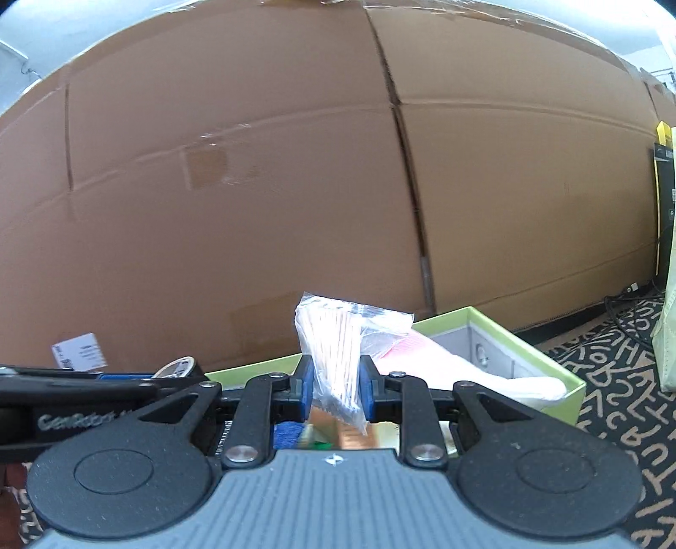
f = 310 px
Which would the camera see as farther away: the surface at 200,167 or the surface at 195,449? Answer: Of the surface at 200,167 and the surface at 195,449, the one with the larger depth is the surface at 200,167.
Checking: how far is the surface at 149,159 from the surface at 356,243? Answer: From the surface at 149,159 to the surface at 356,243 it is 8.5 in.
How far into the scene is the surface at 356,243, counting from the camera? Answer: The depth of the surface at 356,243 is 11.5 in.
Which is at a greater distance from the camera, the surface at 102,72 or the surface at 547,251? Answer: Comparing the surface at 547,251 and the surface at 102,72, the more distant object is the surface at 547,251.
